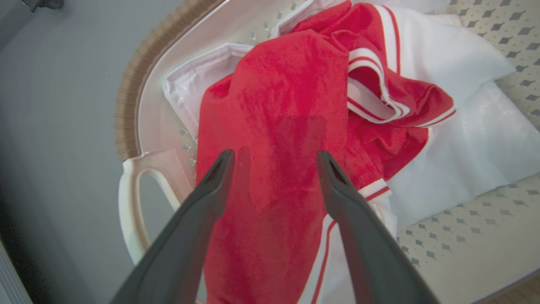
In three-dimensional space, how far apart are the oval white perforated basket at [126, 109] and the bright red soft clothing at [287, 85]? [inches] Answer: 4.1
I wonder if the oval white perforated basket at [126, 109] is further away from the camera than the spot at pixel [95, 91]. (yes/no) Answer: no
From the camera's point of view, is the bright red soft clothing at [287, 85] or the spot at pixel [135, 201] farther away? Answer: bright red soft clothing at [287, 85]
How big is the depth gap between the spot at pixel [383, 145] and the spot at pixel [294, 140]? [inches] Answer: 1.4
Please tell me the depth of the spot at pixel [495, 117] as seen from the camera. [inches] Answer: 6.5
